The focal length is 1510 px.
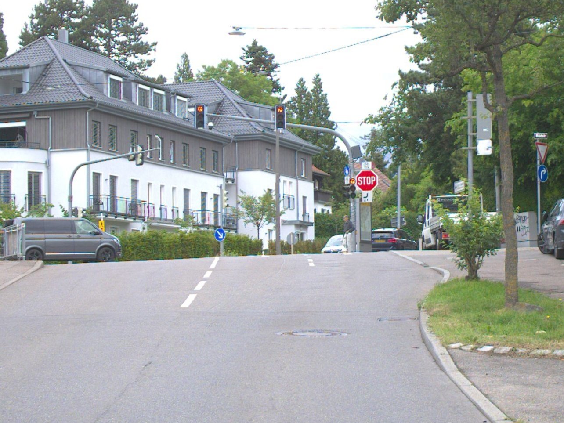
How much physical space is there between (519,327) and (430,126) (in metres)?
53.4

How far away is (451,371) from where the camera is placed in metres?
13.8

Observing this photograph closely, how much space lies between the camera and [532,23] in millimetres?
17332

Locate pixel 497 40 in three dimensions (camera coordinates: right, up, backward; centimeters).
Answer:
(251, 199, -1760)

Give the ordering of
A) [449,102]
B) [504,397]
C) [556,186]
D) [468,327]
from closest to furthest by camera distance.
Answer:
[504,397] → [468,327] → [556,186] → [449,102]

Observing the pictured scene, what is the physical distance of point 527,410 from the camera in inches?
435

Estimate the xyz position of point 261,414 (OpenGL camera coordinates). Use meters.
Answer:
(-0.15, -1.48, -11.03)

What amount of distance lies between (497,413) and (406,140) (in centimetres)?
6167

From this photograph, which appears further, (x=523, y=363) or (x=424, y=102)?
(x=424, y=102)

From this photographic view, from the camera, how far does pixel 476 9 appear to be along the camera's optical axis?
1727 centimetres

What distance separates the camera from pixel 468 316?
18.1 meters

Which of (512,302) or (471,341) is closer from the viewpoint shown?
(471,341)

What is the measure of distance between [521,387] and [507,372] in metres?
0.96

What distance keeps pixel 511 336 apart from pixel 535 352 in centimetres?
114

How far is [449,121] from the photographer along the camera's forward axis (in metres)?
69.7

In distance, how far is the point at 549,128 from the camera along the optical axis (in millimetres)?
53742

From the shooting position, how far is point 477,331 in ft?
53.1

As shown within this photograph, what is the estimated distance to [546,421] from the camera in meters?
10.6

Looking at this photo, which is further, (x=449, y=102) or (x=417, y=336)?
(x=449, y=102)

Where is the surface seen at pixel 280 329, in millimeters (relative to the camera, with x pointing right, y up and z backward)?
(-24, -1425, -18284)

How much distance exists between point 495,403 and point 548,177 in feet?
150

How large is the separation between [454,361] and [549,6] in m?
4.68

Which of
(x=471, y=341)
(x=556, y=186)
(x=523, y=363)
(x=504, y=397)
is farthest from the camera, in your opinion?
(x=556, y=186)
